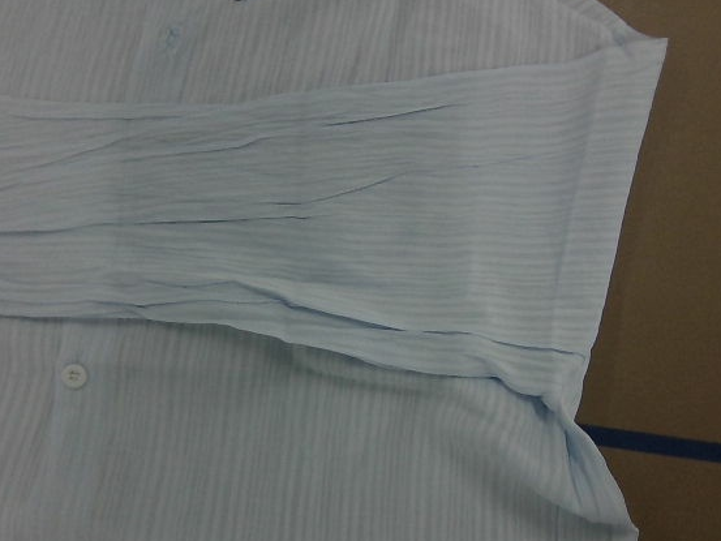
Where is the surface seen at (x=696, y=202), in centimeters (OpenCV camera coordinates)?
(18.2, -3.7, 32.2)

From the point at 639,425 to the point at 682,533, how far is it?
5.7 centimetres

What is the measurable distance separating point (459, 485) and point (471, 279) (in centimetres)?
10.5

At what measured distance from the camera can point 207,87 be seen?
0.331 m

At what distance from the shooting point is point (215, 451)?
30.4 cm

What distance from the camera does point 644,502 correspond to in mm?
301

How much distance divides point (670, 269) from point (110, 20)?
1.092 ft

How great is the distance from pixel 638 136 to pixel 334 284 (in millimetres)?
179

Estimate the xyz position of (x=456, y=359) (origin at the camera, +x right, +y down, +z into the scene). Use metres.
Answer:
(0.048, 0.044, 0.298)

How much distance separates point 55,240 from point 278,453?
0.159 metres

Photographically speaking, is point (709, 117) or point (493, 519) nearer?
point (493, 519)

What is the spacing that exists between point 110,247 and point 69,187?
40 millimetres

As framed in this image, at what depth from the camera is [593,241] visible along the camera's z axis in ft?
1.025

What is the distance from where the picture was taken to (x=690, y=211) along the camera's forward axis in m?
0.321

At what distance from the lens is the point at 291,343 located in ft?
1.006

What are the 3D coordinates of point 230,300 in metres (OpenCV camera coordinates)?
(-0.066, 0.015, 0.306)

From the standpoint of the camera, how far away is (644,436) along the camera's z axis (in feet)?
1.003

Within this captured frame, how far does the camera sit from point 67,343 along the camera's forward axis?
309 mm

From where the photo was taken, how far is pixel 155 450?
0.304 metres

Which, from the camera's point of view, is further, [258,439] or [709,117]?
[709,117]

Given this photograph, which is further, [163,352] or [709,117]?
[709,117]
